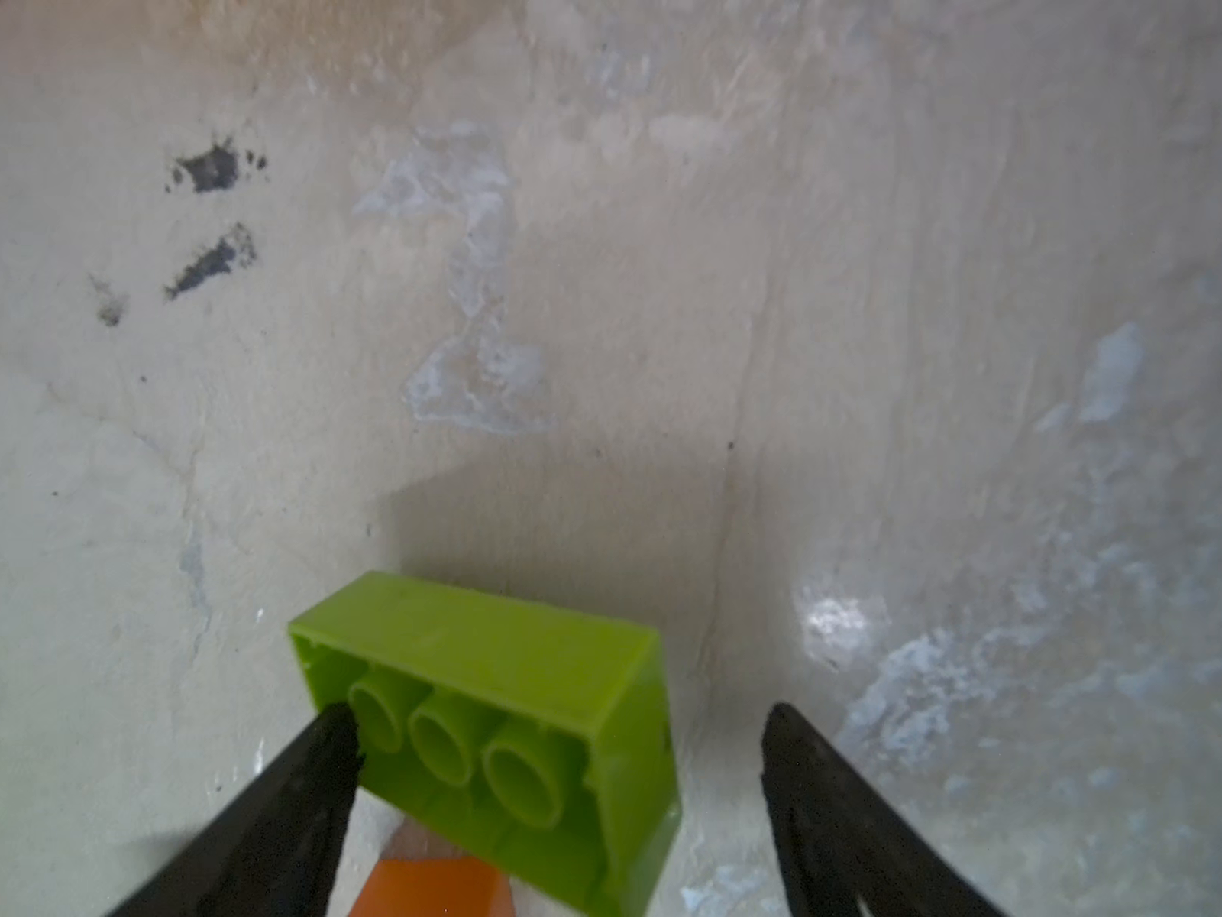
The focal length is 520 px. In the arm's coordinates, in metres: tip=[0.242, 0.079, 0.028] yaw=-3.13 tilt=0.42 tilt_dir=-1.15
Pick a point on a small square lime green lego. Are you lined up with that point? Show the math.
Small square lime green lego: at (460, 753)
Going straight down, the gripper lands at: (569, 698)
Error right in the image ~ -0.013 m
Error up in the image ~ 0.006 m (as if seen from straight overhead; perspective puts the point's pixel below the landing spot)
Image right, in the arm's axes = (cos(yaw), sin(yaw)) = (cos(-3.13), sin(-3.13)) = (-1.000, -0.012)
Image up, in the arm's axes = (-sin(yaw), cos(yaw)) = (0.012, -1.000)
Move = error right * image right + error up * image up = -0.013 * (-1.000, -0.012) + 0.006 * (0.012, -1.000) = (0.013, -0.006) m
New position = tip + move = (0.242, 0.079) + (0.013, -0.006) = (0.255, 0.073) m
Length of the move = sqrt(0.013**2 + (-0.006)**2) = 0.014 m
Lined up (within 0.02 m)? 0.014 < 0.02, so yes
